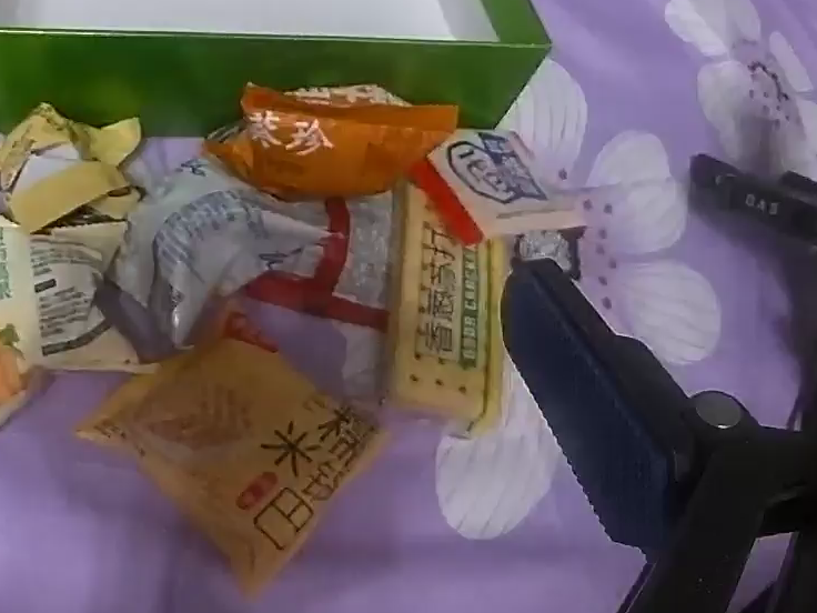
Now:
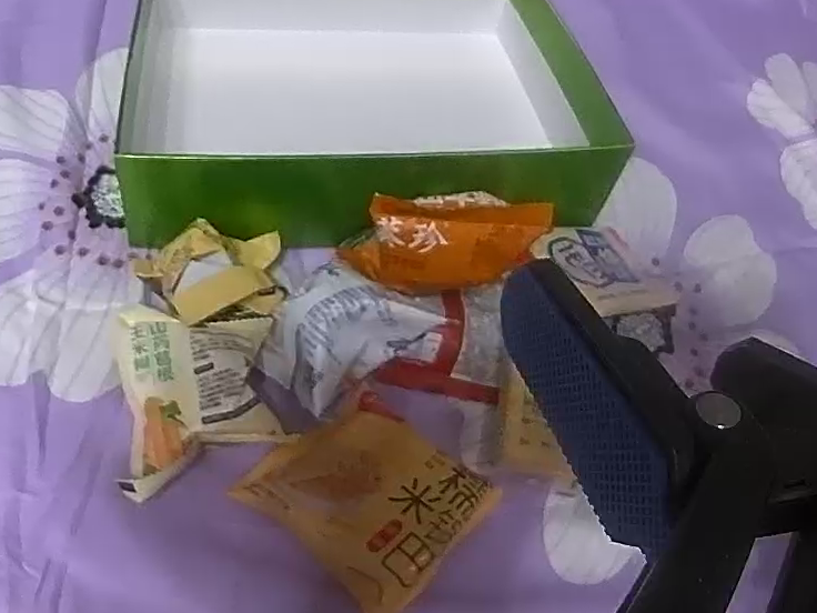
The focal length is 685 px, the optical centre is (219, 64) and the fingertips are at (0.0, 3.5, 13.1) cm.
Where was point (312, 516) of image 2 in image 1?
[172, 465]
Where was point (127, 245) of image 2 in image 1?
out of view
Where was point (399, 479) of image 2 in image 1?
[272, 422]
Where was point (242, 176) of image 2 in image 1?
[97, 53]
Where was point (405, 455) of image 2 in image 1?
[279, 394]
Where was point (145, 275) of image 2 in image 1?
out of view
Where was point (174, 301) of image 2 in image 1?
[13, 203]
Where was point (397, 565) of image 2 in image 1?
[271, 525]
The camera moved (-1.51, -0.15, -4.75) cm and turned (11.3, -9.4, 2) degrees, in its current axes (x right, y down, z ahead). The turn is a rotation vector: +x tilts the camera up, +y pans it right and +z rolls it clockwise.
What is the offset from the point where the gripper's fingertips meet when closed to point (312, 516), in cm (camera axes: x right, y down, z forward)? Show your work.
Match in image 1: (172, 465)
Lens distortion: too large to triangulate
Depth ≈ 21.3 cm
Right of the camera ≈ 3.5 cm
Down from the camera ≈ 16.8 cm
From the fingertips = (right, down, depth) - fingertips = (3.5, 16.8, 21.3) - (0.0, 3.5, 13.1) = (3.5, 13.3, 8.2) cm
Between the fingers? no
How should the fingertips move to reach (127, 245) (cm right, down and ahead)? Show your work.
Match in image 1: out of view, so can't triangulate
Depth ≈ 35.7 cm
Right of the camera ≈ -4.9 cm
Down from the camera ≈ 9.7 cm
From the fingertips = (right, down, depth) - fingertips = (-4.9, 9.7, 35.7) - (0.0, 3.5, 13.1) = (-4.9, 6.2, 22.6) cm
Between the fingers? no
